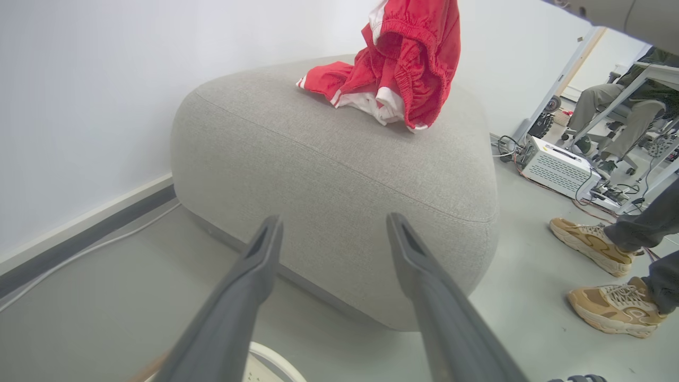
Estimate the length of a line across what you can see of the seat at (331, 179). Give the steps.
Physical span ≈ 51.9 cm
Edge pixels: (171, 133), (498, 228)
Span in pixels = √((498 − 171)² + (228 − 133)²) = 341 px
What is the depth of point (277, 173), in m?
0.362
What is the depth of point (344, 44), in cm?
106.6
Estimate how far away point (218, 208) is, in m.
0.444
